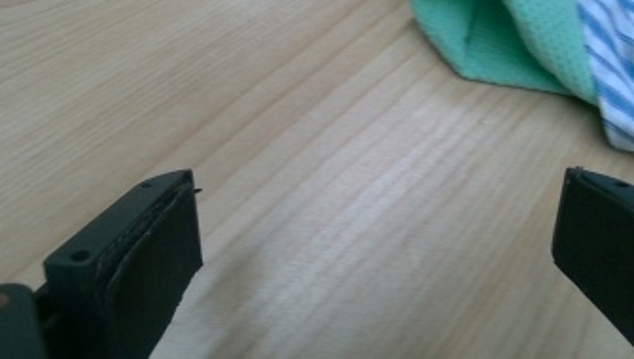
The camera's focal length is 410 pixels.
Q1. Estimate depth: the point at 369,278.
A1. 0.120 meters

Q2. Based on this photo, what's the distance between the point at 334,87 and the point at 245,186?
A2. 0.047 meters

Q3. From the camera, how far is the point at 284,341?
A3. 0.114 meters

